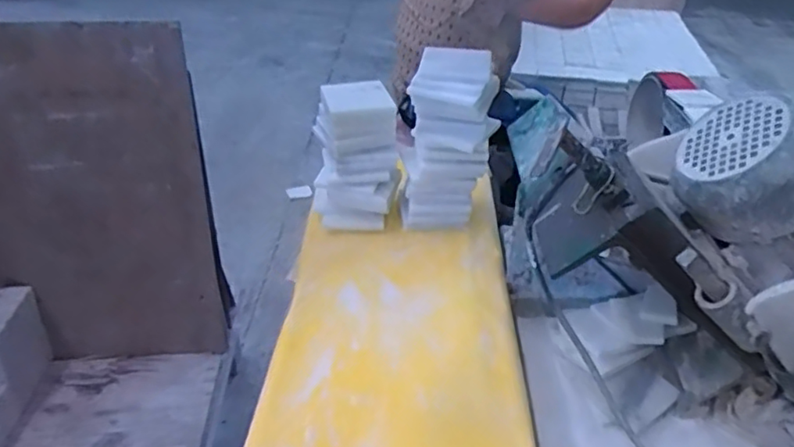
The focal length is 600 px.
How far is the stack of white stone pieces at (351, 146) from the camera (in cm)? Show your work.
Edges: (358, 81), (358, 231)
Real span: about 24.6 cm
Span in pixels = 231 - 81 = 150 px
Distance from the camera = focal length * real span / span in pixels = 600 * 24.6 / 150 = 98.4 cm
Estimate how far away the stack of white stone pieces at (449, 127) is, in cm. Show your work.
Edges: (459, 48), (439, 228)
Real span: about 28.4 cm
Span in pixels = sqrt((459 - 439)^2 + (228 - 48)^2) = 181 px
Distance from the camera = focal length * real span / span in pixels = 600 * 28.4 / 181 = 94.1 cm
